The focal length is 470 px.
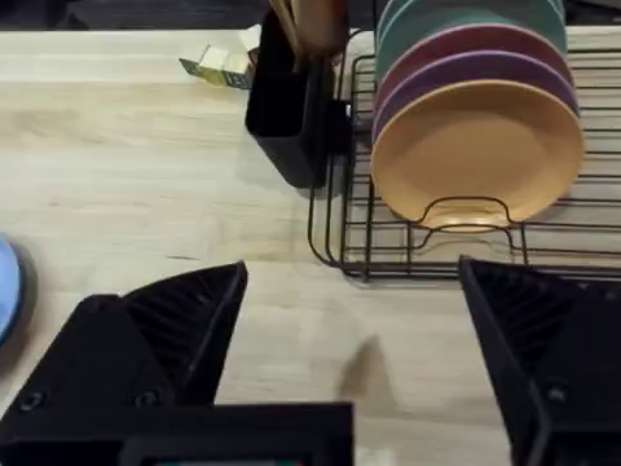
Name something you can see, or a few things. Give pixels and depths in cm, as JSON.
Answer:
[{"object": "orange plate", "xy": [479, 153], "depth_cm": 40.2}, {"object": "black utensil cup", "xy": [293, 117], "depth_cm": 47.6}]

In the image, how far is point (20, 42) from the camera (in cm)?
68.5

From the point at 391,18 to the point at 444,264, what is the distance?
0.767 feet

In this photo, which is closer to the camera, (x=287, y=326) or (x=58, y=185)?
(x=287, y=326)

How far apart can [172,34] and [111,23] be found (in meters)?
1.571

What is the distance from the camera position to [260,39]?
441mm

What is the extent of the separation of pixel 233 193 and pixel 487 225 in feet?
0.893

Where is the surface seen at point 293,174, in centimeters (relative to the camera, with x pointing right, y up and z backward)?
(-1.6, 5.6, -45.4)

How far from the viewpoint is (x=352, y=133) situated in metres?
0.522

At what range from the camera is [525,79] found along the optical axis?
0.334 meters

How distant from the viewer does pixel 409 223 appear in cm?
47.6

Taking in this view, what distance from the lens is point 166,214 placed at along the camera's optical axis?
0.536 m

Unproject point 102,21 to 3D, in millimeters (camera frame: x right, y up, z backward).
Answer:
(-842, 864, -1981)

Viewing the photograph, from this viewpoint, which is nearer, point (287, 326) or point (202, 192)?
point (287, 326)

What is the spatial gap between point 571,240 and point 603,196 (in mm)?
62

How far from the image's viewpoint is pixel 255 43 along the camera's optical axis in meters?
0.537

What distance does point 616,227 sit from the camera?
445mm

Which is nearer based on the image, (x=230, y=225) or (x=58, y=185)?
(x=230, y=225)
